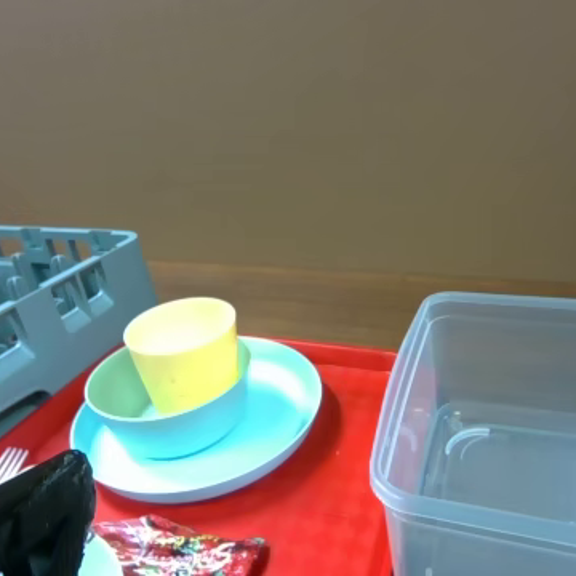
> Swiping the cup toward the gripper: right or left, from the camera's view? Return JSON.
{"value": "right"}
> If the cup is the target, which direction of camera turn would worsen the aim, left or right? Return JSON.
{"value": "right"}
